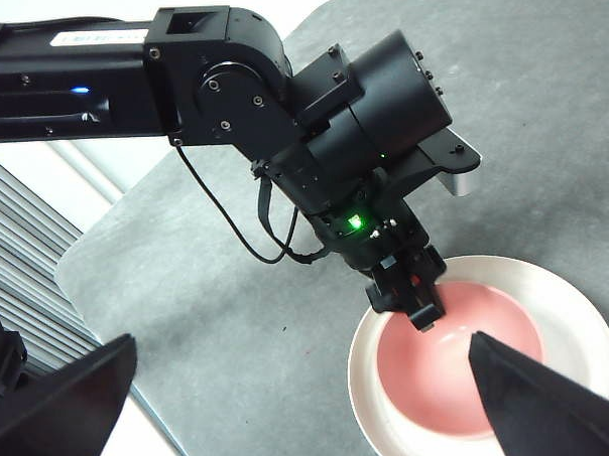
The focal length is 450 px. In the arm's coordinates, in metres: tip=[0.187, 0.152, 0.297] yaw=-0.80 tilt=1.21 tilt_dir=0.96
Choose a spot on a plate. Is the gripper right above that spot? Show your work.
Plate: at (566, 301)
Where the gripper would land: below the image
Gap right in the image: about 0.106 m
Gap up in the image: about 0.158 m
Image right, in the arm's axes = (cos(yaw), sin(yaw)) = (cos(-0.80), sin(-0.80)) = (0.697, -0.717)
Image up, in the arm's axes = (-sin(yaw), cos(yaw)) = (0.717, 0.697)
Move = gap right * image right + gap up * image up = 0.106 * (0.697, -0.717) + 0.158 * (0.717, 0.697) = (0.187, 0.034) m
New position = tip + move = (0.187, 0.152) + (0.187, 0.034) = (0.374, 0.186) m
Distance to move = sqrt(0.187^2 + 0.034^2) = 0.190 m
Lined up (within 0.02 m)? 0.190 >= 0.02, so no
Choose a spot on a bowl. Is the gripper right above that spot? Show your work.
Bowl: at (455, 370)
Where the gripper would land: below the image
Gap right in the image: about 0.009 m
Gap up in the image: about 0.124 m
Image right, in the arm's axes = (cos(yaw), sin(yaw)) = (cos(-0.80), sin(-0.80)) = (0.697, -0.717)
Image up, in the arm's axes = (-sin(yaw), cos(yaw)) = (0.717, 0.697)
Move = gap right * image right + gap up * image up = 0.009 * (0.697, -0.717) + 0.124 * (0.717, 0.697) = (0.095, 0.080) m
New position = tip + move = (0.187, 0.152) + (0.095, 0.080) = (0.282, 0.232) m
Distance to move = sqrt(0.095^2 + 0.080^2) = 0.124 m
Lined up (within 0.02 m)? 0.124 >= 0.02, so no
